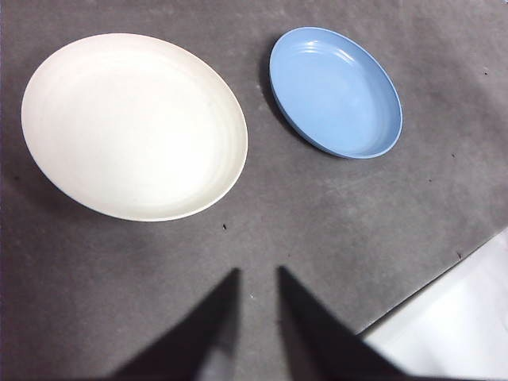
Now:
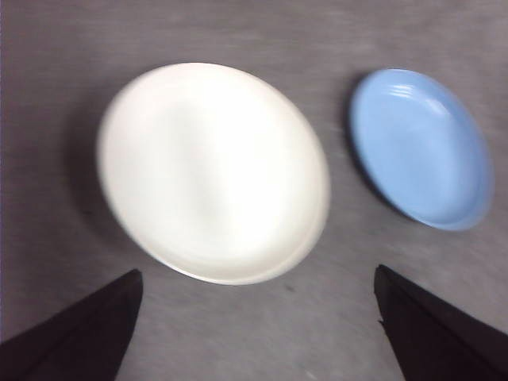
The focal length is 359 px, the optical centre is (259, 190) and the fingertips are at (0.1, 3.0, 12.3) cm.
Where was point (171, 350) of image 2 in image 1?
[112, 291]
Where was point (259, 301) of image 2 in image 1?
[197, 240]
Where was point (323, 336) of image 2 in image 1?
[260, 263]
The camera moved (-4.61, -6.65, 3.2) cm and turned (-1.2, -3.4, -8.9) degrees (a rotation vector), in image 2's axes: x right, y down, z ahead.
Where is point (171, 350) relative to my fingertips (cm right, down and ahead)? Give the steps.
Match in image 1: (112, 291)
Lens distortion: small
With the camera's turn undone = (112, 291) rotated by (1.2, 3.4, 8.9) degrees = (124, 259)
Disparity in y = 259 - 350 = -91 px
Pixels from centre = 259 - 190 = 69 px
Depth = (focal length · move down - pixels from centre · move ahead) / disparity = (359 · (-6.65) - 69 · 3.2) / (-91) = (-2387.35 - 220.8) / (-91) = -2608.15 / (-91) = 28.7 cm
Right of the camera ≈ -7.0 cm
Down from the camera ≈ 12.6 cm
Offset = (right, down, depth) - fingertips = (-7.0, 12.6, 28.7) - (0.1, 3.0, 12.3) = (-7.1, 9.6, 16.4) cm
Is that point where the fingertips would close? no
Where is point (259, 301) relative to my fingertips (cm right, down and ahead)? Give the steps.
Match in image 1: (197, 240)
Lens distortion: small
With the camera's turn undone = (197, 240) rotated by (1.2, 3.4, 8.9) degrees = (212, 224)
Disparity in y = 224 - 301 = -77 px
Pixels from centre = 224 - 190 = 34 px
Depth = (focal length · move down - pixels from centre · move ahead) / disparity = (359 · (-6.65) - 34 · 3.2) / (-77) = (-2387.35 - 108.8) / (-77) = -2496.15 / (-77) = 32.4 cm
Right of the camera = (x - centre x) · depth / focal length = (259 - 259) · 32.4 / 359 = 0.0 cm
Down from the camera = (y - centre y) · depth / focal length = (301 - 190) · 32.4 / 359 = 10.0 cm
Offset = (right, down, depth) - fingertips = (0.0, 10.0, 32.4) - (0.1, 3.0, 12.3) = (-0.1, 7.0, 20.1) cm
Is that point where the fingertips would close? no
